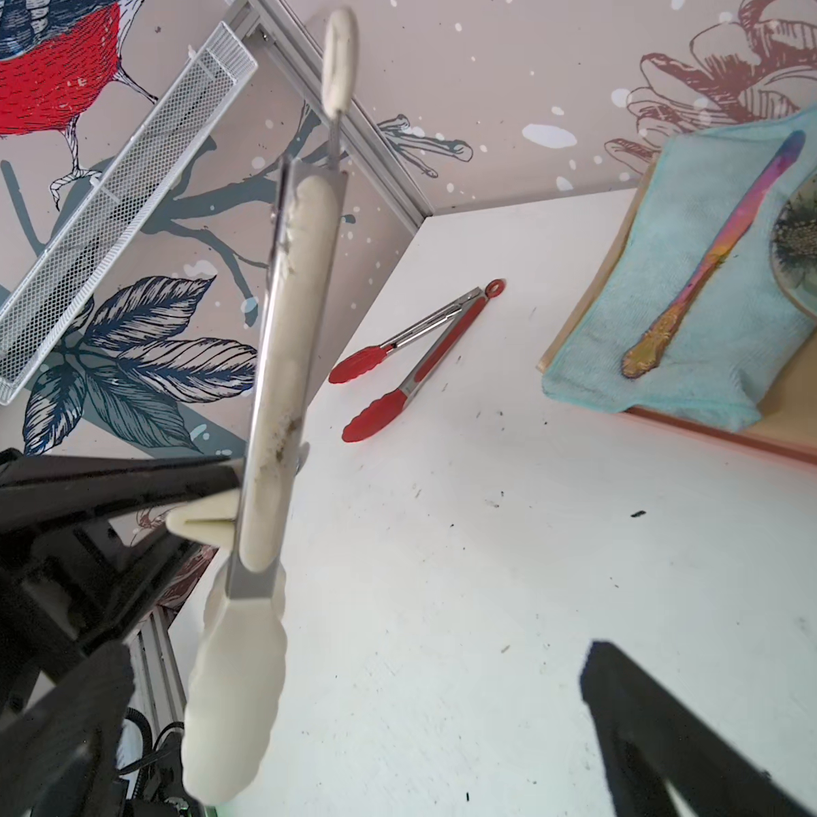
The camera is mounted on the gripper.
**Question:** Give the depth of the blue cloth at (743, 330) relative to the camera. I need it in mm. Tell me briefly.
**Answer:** Around 310 millimeters.

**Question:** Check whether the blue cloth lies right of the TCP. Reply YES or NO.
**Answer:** YES

